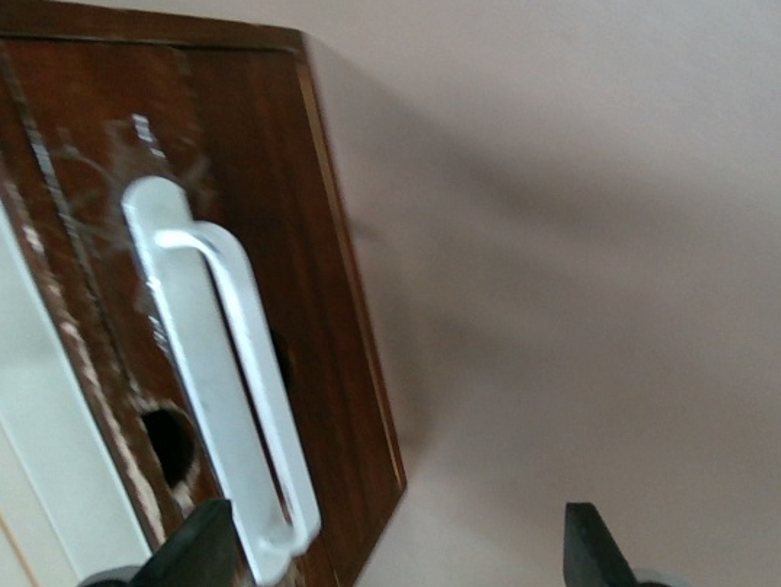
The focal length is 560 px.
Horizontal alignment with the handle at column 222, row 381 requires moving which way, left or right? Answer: left
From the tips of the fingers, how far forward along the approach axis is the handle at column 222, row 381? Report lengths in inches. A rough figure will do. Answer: 3 inches
